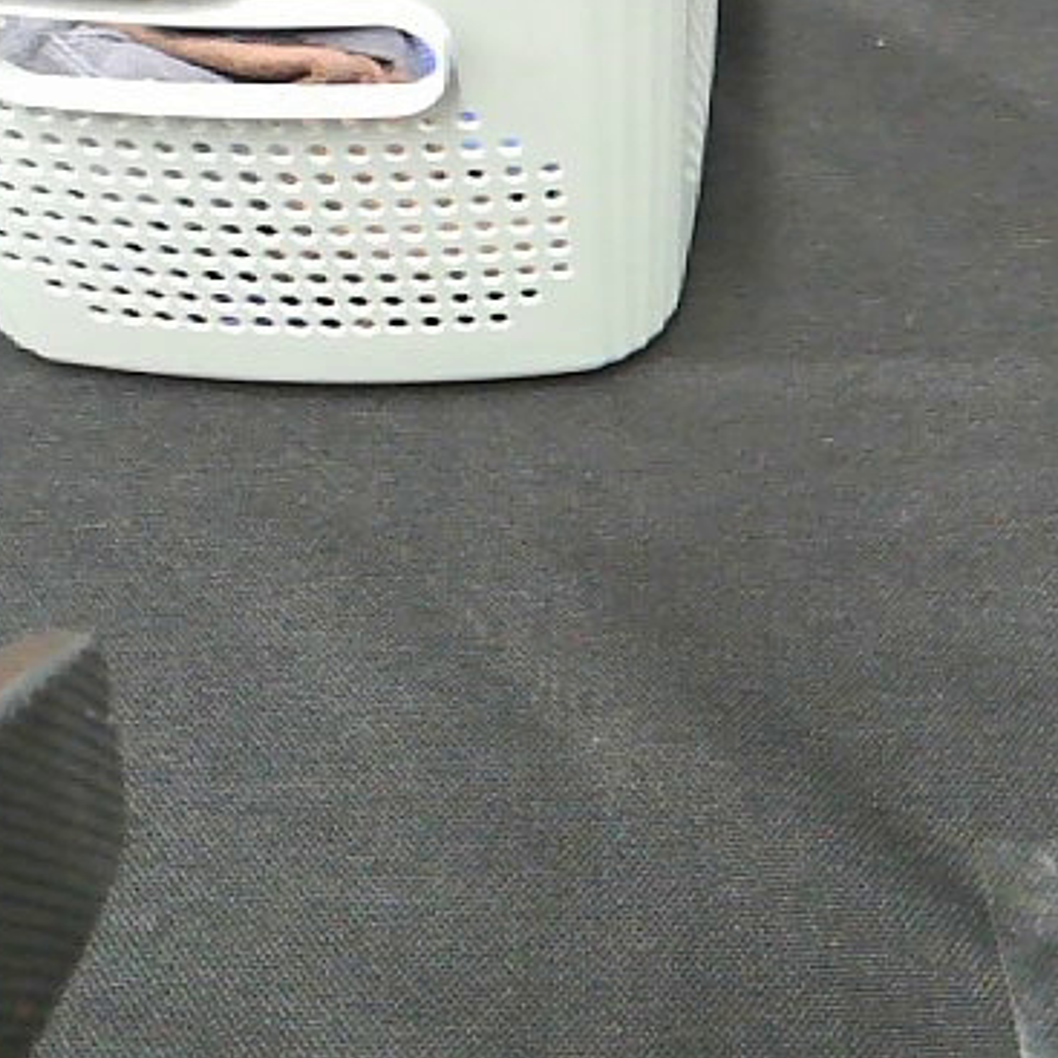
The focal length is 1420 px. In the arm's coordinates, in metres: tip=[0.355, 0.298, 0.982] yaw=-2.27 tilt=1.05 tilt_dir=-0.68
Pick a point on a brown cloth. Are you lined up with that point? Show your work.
Brown cloth: at (249, 56)
Going straight down, the gripper lands: below the picture
Error right in the picture ≈ -0.124 m
Error up in the picture ≈ 0.268 m
Picture right, in the arm's axes = (cos(yaw), sin(yaw)) = (cos(-2.27), sin(-2.27)) = (-0.644, -0.765)
Picture up, in the arm's axes = (-sin(yaw), cos(yaw)) = (0.765, -0.644)
Move = error right × picture right + error up × picture up = -0.124 × (-0.644, -0.765) + 0.268 × (0.765, -0.644) = (0.285, -0.078) m
Goal = tip + move = (0.355, 0.298) + (0.285, -0.078) = (0.640, 0.220) m
Distance to move = √(0.285² + (-0.078)²) = 0.295 m
Lined up (within 0.02 m)? 0.295 ≥ 0.02, so no
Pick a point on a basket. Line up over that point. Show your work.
Basket: at (318, 220)
Going straight down, the gripper lands: below the picture
Error right in the picture ≈ -0.104 m
Error up in the picture ≈ 0.231 m
Picture right, in the arm's axes = (cos(yaw), sin(yaw)) = (cos(-2.27), sin(-2.27)) = (-0.644, -0.765)
Picture up, in the arm's axes = (-sin(yaw), cos(yaw)) = (0.765, -0.644)
Move = error right × picture right + error up × picture up = -0.104 × (-0.644, -0.765) + 0.231 × (0.765, -0.644) = (0.244, -0.069) m
Goal = tip + move = (0.355, 0.298) + (0.244, -0.069) = (0.599, 0.229) m
Distance to move = √(0.244² + (-0.069)²) = 0.254 m
Lined up before moving (within 0.02 m)? 0.254 ≥ 0.02, so no
